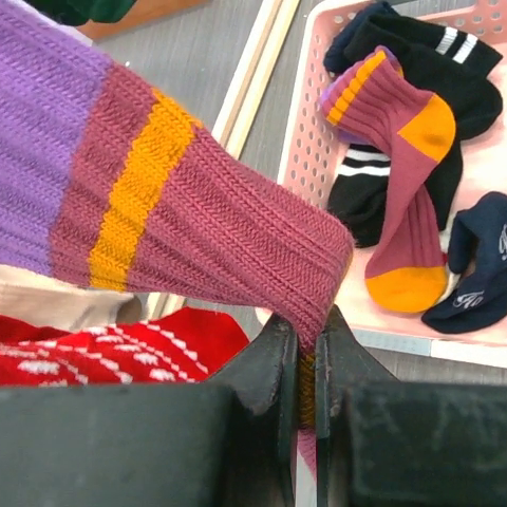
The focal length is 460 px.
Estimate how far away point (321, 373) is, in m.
0.088
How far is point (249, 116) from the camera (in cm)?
51.9
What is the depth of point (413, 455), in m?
0.031
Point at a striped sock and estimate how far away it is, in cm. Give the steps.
Pixel: (374, 106)
Edge pixels: (372, 55), (435, 301)
Size in the image = sqrt((435 - 372)^2 + (301 - 55)^2) = 254 px
Physical size ≈ 20.0 cm
Depth = focal length * physical size / size in the image = 460 * 20.0 / 254 = 36.2 cm
